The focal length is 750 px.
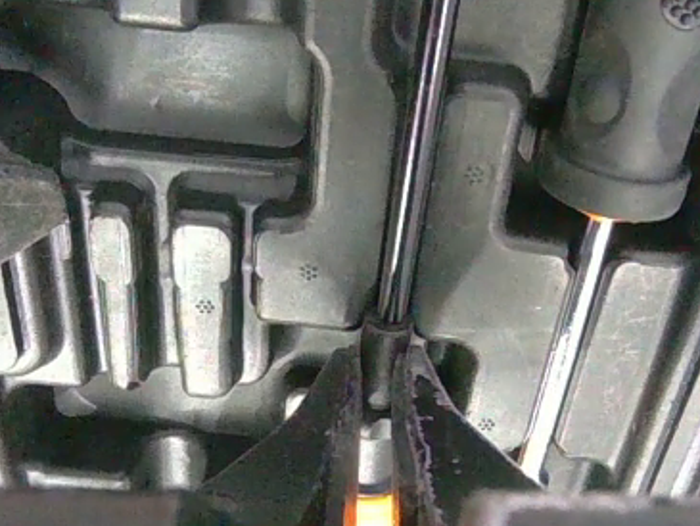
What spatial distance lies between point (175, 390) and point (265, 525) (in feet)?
0.289

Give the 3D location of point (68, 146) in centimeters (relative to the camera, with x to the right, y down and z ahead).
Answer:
(-4.2, -1.7, 11.3)

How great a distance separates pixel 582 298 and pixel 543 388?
0.064 ft

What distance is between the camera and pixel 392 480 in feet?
0.443

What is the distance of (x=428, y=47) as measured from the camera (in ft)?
0.317

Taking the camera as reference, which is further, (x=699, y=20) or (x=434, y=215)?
(x=434, y=215)

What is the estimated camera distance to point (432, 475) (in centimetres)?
8.3

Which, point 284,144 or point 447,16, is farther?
point 284,144

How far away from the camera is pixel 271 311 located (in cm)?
12.0

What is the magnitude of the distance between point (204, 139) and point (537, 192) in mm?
52

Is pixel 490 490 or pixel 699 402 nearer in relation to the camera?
pixel 490 490

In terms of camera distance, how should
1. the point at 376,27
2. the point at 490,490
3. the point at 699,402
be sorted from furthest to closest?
the point at 699,402 > the point at 376,27 > the point at 490,490

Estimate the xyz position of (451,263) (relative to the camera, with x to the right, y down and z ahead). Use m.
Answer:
(0.016, 0.000, 0.114)

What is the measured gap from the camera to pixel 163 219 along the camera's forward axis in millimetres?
116

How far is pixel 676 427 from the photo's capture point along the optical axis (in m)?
0.129

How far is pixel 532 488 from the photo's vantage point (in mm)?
81

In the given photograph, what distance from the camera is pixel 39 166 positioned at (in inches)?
4.33

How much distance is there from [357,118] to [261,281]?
0.030 m

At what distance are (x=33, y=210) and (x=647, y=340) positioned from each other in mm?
98

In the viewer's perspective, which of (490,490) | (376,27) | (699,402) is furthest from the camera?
(699,402)

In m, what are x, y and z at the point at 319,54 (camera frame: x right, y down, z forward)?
(-0.004, -0.027, 0.099)

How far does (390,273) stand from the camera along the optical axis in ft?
0.372

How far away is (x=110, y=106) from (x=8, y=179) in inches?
0.73
